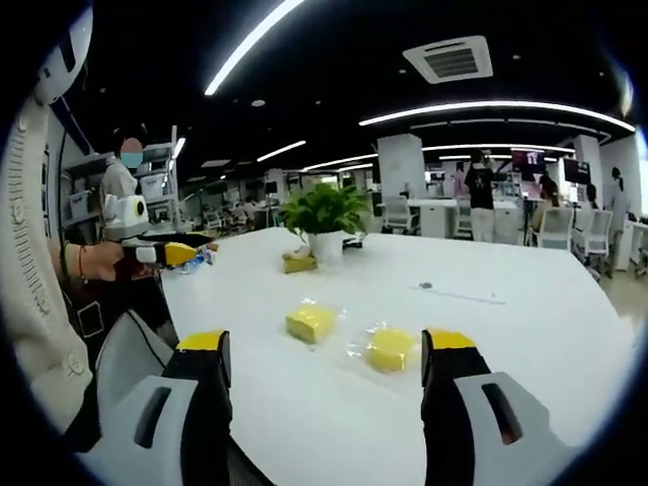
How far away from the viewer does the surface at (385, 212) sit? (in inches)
146.5 inches.
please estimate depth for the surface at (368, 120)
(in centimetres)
396.9 centimetres.
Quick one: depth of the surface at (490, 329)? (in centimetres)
32.0 centimetres.
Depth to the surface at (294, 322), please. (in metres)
0.427 metres.
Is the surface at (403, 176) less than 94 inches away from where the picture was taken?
No.
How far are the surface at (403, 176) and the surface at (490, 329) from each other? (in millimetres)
5739 millimetres.
